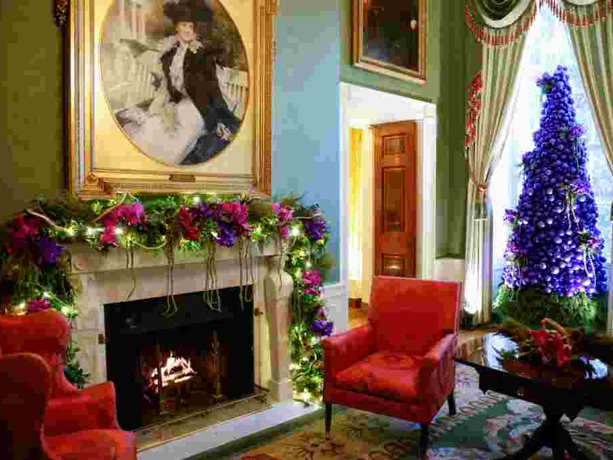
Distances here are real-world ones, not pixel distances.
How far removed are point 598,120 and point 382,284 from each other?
2826 mm

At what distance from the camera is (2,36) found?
8.40ft

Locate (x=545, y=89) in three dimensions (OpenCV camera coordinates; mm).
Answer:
(2360, -1389, 4987)

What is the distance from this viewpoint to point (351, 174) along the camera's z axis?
6.86 m

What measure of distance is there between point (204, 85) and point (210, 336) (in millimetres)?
1676

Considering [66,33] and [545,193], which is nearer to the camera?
[66,33]

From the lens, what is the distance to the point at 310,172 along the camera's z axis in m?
3.93

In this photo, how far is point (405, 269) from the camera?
599 cm

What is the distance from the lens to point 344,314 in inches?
170

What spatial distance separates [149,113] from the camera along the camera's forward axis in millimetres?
3029

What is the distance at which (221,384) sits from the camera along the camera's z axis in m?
3.50

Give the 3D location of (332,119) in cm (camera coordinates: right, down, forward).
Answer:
(21, -89, 407)

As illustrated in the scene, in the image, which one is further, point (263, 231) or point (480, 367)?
point (263, 231)

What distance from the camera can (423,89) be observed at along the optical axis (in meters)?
5.56

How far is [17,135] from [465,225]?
469 centimetres

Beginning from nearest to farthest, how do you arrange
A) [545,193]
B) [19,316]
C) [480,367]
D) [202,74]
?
[19,316] < [480,367] < [202,74] < [545,193]

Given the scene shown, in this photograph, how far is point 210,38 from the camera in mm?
3315

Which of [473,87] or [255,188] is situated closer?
[255,188]

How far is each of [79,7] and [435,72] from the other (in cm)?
401

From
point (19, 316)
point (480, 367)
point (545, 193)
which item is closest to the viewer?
point (19, 316)

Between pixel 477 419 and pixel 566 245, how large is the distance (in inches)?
89.9

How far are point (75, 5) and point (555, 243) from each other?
4.47 metres

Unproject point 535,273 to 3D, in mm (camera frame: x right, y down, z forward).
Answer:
(2294, 432, 5061)
